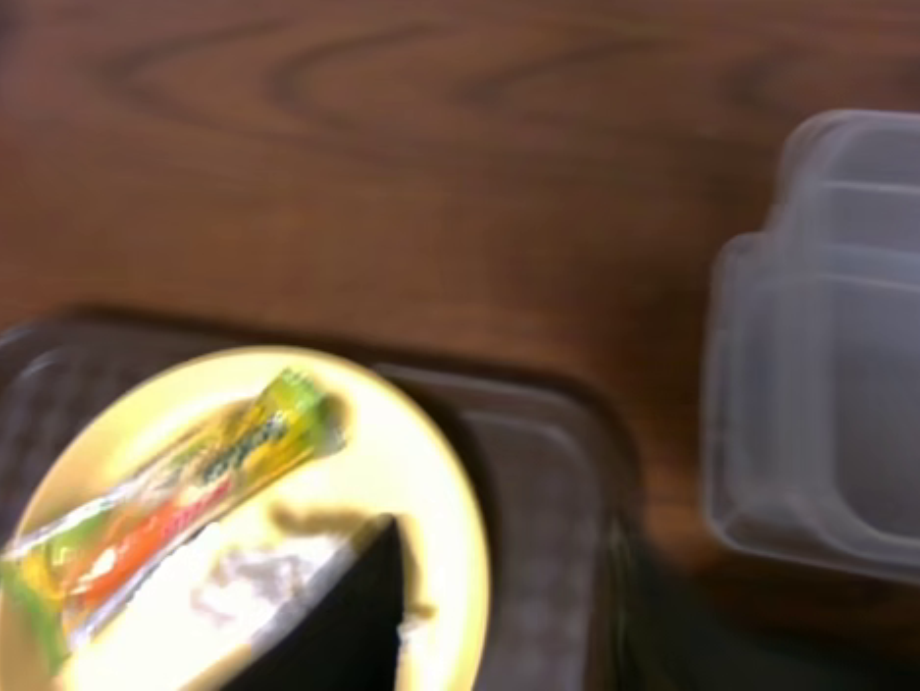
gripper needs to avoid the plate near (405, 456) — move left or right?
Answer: right
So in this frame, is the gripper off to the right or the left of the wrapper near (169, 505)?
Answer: right
